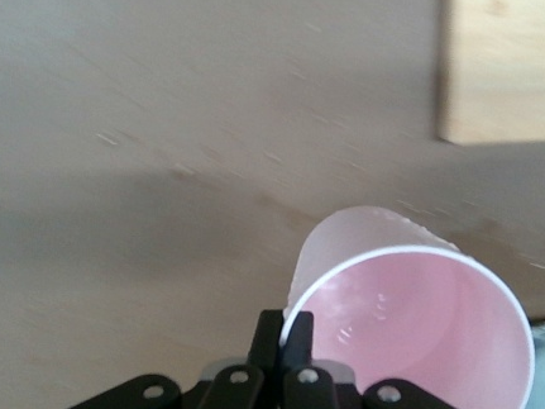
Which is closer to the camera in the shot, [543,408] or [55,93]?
[55,93]

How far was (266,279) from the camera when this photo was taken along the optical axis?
36.0 cm

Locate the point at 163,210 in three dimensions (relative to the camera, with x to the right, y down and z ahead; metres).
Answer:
(-0.073, 0.004, 0.340)

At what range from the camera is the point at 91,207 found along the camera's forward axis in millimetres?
336

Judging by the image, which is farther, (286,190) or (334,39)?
(286,190)

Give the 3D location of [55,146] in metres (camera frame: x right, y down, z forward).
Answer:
(-0.138, -0.037, 0.322)

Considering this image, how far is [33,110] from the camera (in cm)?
31.5

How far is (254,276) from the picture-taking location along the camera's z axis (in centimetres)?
35.9

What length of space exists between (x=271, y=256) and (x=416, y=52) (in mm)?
174

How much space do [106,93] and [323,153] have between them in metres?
0.145

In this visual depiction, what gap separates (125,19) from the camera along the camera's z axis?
0.302 metres

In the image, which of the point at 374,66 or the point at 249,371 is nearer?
the point at 249,371

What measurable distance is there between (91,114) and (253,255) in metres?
0.142

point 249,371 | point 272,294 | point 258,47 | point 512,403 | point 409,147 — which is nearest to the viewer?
point 249,371

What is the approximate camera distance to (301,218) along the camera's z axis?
1.142ft

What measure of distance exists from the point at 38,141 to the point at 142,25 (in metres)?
0.098

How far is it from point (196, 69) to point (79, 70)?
0.234 ft

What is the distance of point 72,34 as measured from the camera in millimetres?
303

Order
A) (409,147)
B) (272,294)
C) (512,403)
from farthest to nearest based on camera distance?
(272,294), (409,147), (512,403)

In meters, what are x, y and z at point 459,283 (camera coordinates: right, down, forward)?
(0.073, 0.031, 0.187)

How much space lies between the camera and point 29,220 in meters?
0.336

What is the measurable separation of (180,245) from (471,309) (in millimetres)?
218

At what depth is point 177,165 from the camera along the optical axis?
1.086 ft
